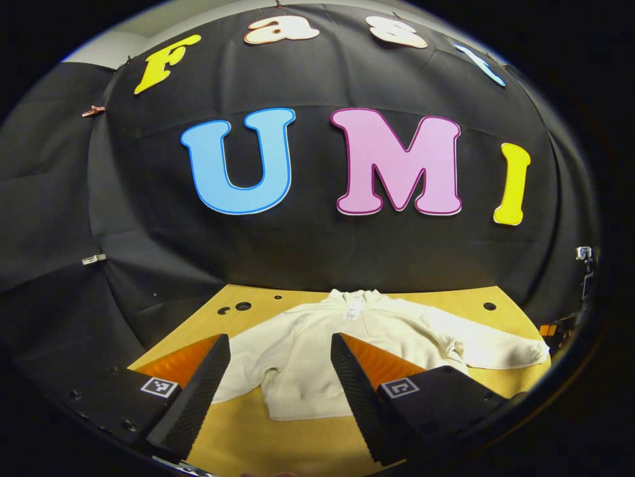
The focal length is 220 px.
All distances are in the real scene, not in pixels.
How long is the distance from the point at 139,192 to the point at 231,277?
1.679ft

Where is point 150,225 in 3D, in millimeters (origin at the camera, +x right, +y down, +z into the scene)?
(-601, -59, 593)

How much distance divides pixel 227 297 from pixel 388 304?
0.542 m

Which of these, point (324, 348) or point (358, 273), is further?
point (358, 273)

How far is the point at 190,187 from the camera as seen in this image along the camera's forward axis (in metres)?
0.544

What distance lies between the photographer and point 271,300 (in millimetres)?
666

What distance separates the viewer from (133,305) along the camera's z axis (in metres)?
0.544

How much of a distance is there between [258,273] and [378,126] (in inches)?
24.78

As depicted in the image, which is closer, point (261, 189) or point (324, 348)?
point (324, 348)

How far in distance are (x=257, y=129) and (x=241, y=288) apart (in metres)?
0.614

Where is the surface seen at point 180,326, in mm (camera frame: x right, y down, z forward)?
(-405, 309, 490)

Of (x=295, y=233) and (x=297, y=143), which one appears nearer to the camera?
(x=297, y=143)

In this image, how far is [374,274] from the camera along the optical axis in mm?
643

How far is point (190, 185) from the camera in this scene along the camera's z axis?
1.777 feet

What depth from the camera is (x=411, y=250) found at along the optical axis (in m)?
0.582

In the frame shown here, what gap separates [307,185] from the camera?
52.1 cm

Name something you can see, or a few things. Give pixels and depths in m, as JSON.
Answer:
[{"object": "cream sweatshirt", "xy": [315, 358], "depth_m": 0.410}]

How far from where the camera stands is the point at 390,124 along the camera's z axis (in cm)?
43.6
